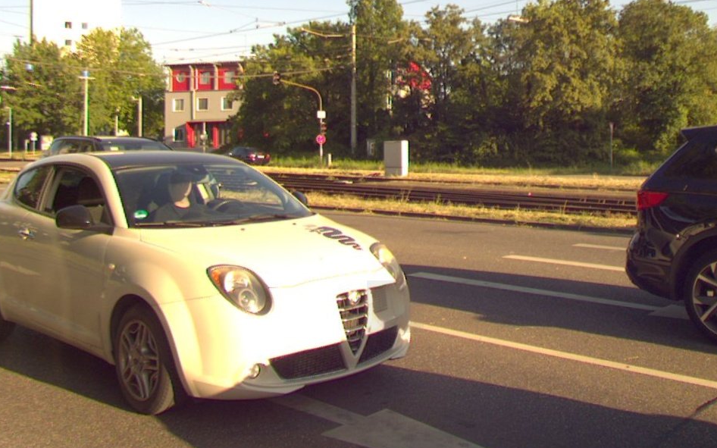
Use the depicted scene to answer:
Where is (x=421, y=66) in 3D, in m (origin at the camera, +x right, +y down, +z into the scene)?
(4.68, -11.33, 55.27)

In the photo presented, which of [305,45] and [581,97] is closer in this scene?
[581,97]

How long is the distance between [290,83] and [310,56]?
606cm

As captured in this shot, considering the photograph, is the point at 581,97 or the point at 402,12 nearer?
the point at 581,97

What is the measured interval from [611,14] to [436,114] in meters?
18.6

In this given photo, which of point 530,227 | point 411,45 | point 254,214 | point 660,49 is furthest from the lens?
point 411,45

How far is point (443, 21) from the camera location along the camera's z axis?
53805 millimetres

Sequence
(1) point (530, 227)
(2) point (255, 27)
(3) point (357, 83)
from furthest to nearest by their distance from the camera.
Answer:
1. (3) point (357, 83)
2. (2) point (255, 27)
3. (1) point (530, 227)

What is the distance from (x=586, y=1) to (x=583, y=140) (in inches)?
336

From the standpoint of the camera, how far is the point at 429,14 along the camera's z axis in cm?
5561

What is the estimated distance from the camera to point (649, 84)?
45.3 m

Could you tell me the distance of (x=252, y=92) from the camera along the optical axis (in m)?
68.5

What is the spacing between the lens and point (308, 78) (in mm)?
62457

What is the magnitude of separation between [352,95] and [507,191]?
36.7 metres

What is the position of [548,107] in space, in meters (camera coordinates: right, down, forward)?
(11.65, -6.86, 44.92)

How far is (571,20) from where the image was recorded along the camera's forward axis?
4482 centimetres

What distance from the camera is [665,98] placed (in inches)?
1748

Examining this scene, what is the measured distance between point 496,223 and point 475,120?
3808 centimetres

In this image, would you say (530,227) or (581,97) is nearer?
(530,227)

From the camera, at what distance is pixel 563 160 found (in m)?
46.4

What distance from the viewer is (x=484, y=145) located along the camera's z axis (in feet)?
164

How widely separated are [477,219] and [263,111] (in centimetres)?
6381

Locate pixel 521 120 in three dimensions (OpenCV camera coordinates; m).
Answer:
(11.32, -6.90, 50.98)
